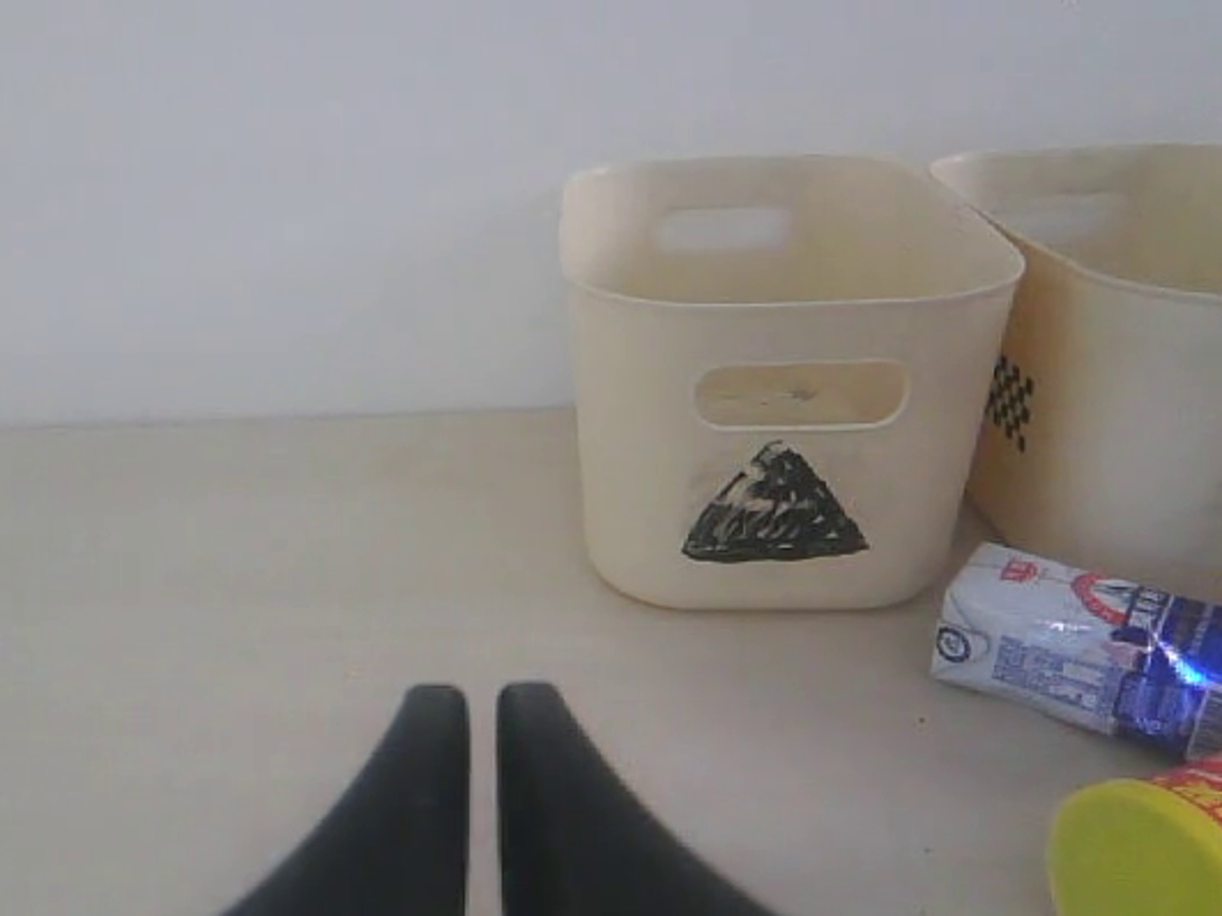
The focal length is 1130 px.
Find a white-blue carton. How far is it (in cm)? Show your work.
Pixel: (1078, 645)
Edge pixels: (1069, 723), (1109, 579)
Span in the image = sqrt((1109 - 1069)^2 + (723 - 579)^2) = 149 px
True span: about 5.2 cm
Distance = focal length * true span / span in the image = 1130 * 5.2 / 149 = 39.4 cm
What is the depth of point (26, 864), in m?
0.370
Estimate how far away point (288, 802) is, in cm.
39.0
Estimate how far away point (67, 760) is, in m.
0.413
